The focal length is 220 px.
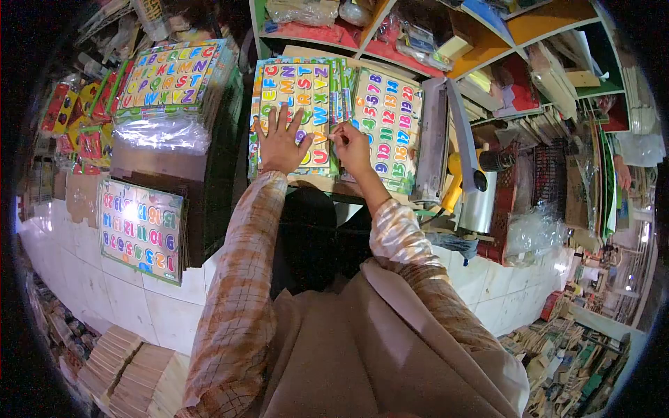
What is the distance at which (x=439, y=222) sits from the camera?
3.007 ft

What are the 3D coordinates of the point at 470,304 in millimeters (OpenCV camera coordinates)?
(845, 627, 1153)

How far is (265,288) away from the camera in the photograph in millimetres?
249

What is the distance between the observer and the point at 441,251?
3.486ft

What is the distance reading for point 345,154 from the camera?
1.382 feet

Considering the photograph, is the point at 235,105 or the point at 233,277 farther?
the point at 235,105

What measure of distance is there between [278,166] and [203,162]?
0.224 meters

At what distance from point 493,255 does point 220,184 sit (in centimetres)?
114.0

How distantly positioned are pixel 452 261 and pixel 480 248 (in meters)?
0.218

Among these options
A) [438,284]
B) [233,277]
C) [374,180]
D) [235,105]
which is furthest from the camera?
[235,105]

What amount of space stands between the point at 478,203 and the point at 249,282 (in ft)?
2.785

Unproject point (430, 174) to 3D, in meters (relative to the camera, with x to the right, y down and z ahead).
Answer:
(0.224, -0.096, 0.524)

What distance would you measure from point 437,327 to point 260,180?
0.357 metres

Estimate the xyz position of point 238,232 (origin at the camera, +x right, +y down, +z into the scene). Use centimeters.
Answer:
(-14.7, 3.0, 27.0)

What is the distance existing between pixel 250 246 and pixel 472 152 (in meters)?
0.471

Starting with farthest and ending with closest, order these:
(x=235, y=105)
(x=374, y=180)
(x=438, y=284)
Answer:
(x=235, y=105) → (x=374, y=180) → (x=438, y=284)

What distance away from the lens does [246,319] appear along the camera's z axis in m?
0.187

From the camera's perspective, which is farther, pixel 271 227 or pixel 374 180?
pixel 374 180

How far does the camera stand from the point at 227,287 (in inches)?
8.11

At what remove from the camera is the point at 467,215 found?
0.776m

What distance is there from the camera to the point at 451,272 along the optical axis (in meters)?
1.079

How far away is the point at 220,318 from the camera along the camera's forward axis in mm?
174
